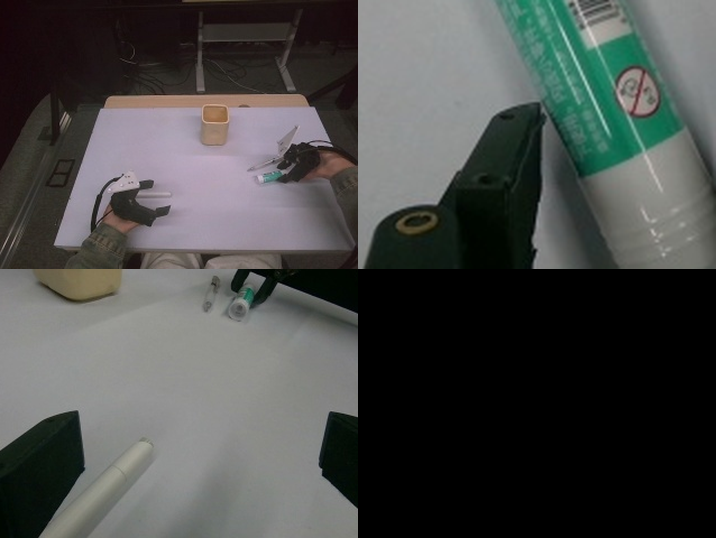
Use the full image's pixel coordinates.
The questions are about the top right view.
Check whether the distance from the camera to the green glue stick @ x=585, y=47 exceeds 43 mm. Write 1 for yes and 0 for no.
1
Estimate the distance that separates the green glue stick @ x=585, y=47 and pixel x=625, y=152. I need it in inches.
0.8 in.
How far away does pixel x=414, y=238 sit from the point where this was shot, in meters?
0.063 m.
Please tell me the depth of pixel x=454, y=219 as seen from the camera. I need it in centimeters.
6.7 cm.
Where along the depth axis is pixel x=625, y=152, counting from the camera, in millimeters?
92 mm.
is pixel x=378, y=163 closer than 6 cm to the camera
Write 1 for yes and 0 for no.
0
